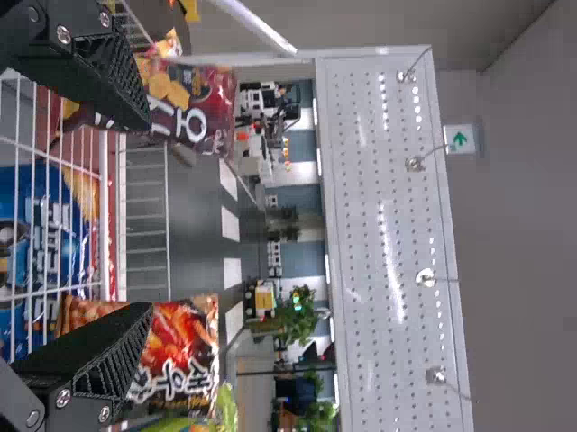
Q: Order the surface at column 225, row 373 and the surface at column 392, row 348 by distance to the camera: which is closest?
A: The surface at column 392, row 348.
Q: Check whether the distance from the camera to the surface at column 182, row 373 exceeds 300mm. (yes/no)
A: Yes.
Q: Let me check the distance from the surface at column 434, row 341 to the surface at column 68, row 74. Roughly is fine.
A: 551mm.
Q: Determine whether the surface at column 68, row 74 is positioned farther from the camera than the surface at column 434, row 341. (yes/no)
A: No.
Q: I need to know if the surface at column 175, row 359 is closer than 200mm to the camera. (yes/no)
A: No.
